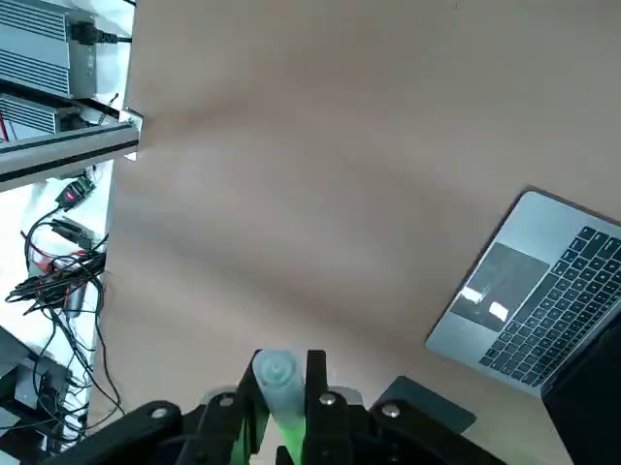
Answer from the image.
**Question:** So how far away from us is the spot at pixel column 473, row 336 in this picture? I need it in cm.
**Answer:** 62cm.

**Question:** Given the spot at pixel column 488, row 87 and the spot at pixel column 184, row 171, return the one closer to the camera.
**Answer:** The spot at pixel column 488, row 87.

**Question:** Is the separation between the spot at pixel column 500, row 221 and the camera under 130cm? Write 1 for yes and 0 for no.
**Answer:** 1

